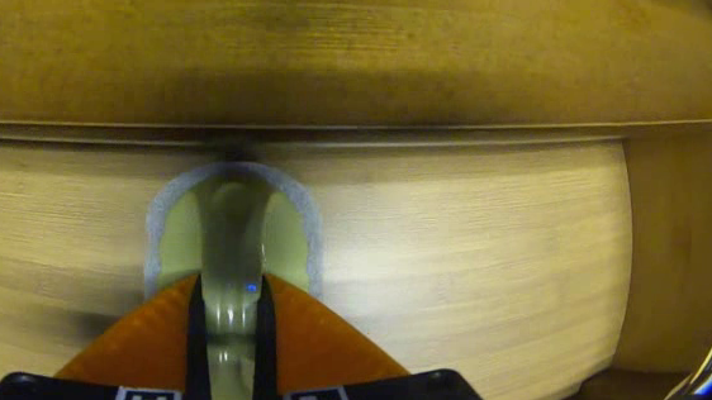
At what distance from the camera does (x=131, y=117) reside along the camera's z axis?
2.81 inches

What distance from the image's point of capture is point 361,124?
8.3 cm

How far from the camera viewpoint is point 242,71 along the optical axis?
0.255ft

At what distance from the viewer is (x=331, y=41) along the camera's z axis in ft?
0.27

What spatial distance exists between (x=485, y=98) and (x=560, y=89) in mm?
26

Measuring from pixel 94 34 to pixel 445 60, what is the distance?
8.1 cm

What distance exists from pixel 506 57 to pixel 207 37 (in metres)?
0.07

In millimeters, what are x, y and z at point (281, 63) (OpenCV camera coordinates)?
(-15, -32, 80)

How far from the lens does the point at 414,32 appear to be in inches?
3.47

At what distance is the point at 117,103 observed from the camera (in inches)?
2.79

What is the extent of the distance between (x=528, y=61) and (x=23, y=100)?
4.77 inches

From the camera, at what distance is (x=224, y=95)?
7.6 cm

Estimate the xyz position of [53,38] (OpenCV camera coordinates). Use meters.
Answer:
(-0.067, -0.040, 0.068)

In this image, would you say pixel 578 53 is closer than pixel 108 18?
No

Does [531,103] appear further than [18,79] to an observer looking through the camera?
Yes

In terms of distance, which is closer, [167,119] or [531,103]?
[167,119]

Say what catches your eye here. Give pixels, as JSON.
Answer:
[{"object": "drawer handle", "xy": [232, 228]}]

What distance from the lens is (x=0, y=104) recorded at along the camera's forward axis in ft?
0.21
